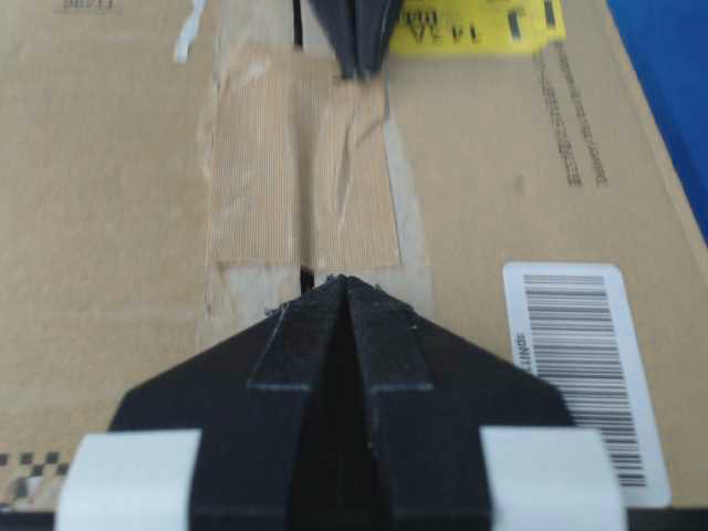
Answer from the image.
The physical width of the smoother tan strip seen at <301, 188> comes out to 4.8cm.
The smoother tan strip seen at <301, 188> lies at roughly 19.2cm from the camera.
